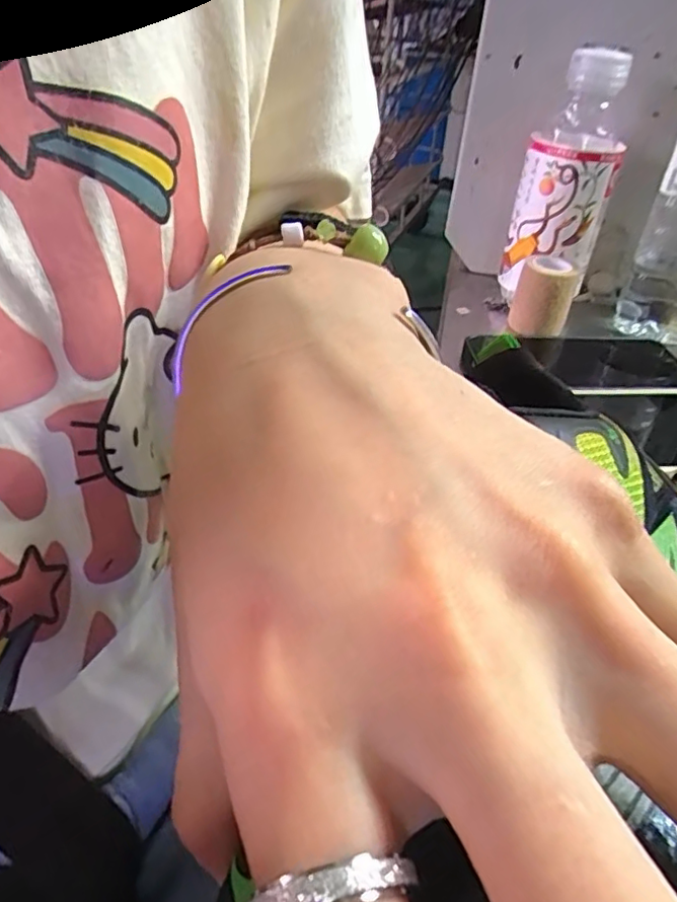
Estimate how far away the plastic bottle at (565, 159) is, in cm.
44.3
